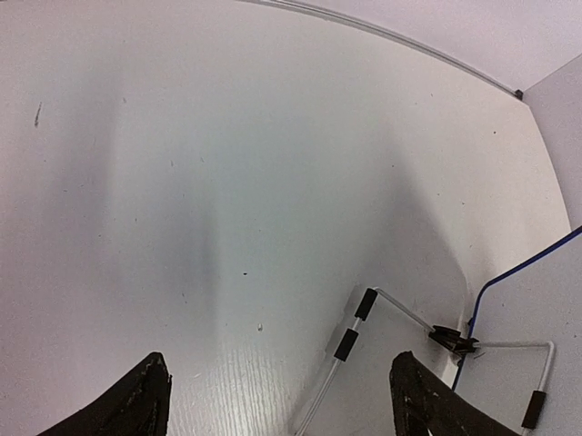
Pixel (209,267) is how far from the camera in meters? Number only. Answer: 0.23
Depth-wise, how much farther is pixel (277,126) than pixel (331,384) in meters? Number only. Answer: 0.06
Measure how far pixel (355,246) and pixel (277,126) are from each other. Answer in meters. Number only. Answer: 0.13
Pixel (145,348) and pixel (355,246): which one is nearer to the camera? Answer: pixel (145,348)
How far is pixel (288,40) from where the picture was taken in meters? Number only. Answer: 0.33
